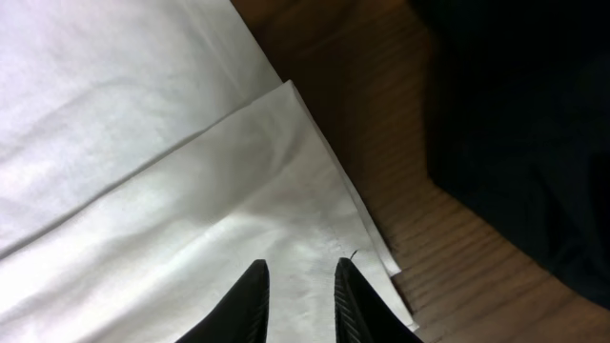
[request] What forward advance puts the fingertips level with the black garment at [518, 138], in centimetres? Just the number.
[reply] 3.2
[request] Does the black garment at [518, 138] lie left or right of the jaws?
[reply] right
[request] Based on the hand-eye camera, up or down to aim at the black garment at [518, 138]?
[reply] up
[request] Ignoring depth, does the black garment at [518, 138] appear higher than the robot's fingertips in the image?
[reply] yes
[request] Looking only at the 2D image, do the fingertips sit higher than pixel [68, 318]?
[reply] yes
